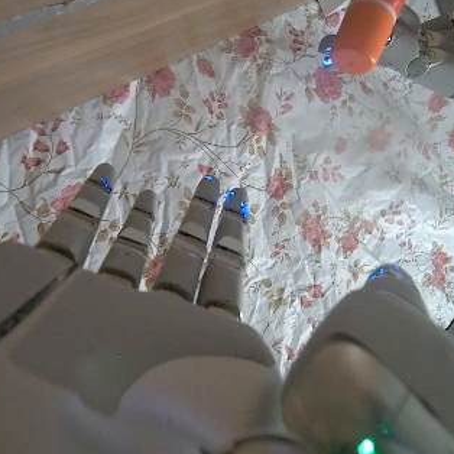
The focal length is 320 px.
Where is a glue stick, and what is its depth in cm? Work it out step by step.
Pixel: (375, 7)
Edge pixels: (350, 1), (395, 21)
Span in the image = √((395 - 350)² + (21 - 1)²) = 49 px
Real span ≈ 2.6 cm
Depth = focal length · real span / span in the image = 320 · 2.6 / 49 = 17.0 cm
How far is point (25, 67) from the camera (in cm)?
34.5
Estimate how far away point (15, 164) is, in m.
0.507
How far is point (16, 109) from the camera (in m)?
0.424
